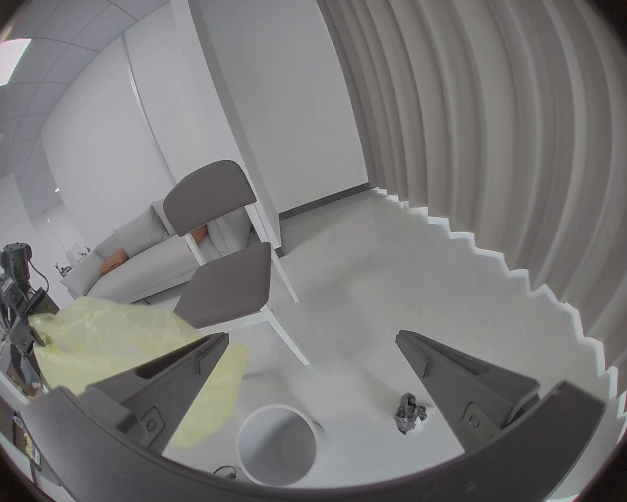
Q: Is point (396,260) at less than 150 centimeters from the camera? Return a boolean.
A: true
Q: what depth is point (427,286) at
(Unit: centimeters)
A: 83.3 centimeters or so.
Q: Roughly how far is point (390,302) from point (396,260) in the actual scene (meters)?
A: 0.315 meters or so.
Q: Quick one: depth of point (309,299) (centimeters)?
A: Roughly 101.1 centimeters from the viewpoint.
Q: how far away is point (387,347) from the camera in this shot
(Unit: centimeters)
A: Somewhere near 67.0 centimeters.
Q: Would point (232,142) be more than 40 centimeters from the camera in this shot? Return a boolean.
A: true
